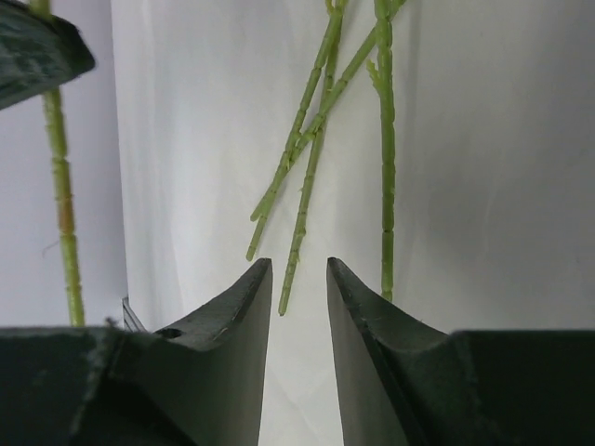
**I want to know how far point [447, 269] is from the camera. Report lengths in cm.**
14.1 cm

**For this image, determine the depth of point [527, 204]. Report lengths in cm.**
11.6 cm

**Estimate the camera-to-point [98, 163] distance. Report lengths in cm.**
65.9 cm

